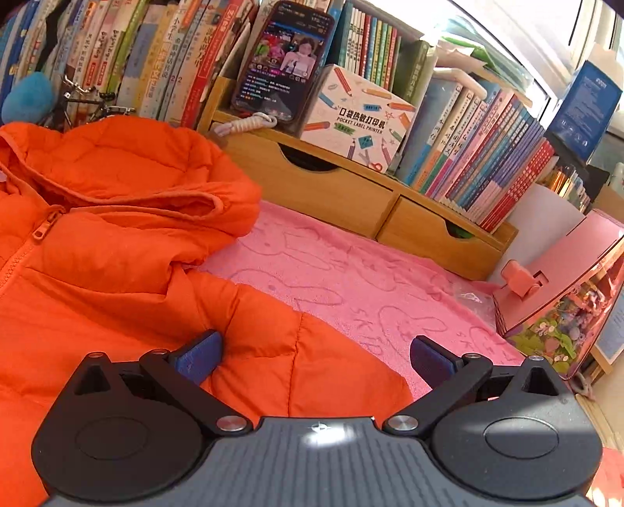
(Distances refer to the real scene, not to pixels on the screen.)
Q1. Distance, pixel (535, 234) to pixel (208, 92)? Write numbers in words.
A1. Five hundred fourteen millimetres

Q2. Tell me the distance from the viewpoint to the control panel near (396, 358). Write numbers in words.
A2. Not in frame

Q3. From where this photo was taken, how far away is the wooden two-drawer desk shelf near (351, 194)? Write numbers in words.
A3. Three hundred forty-one millimetres

Q4. Camera-to-lit smartphone range? Write numbers in words.
A4. Two hundred sixty-eight millimetres

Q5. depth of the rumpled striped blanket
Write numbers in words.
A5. Can't see any rumpled striped blanket

Q6. What's the camera-distance offset of pixel (383, 49) beyond pixel (95, 116)? Write numbers in words.
A6. Sixty-three millimetres

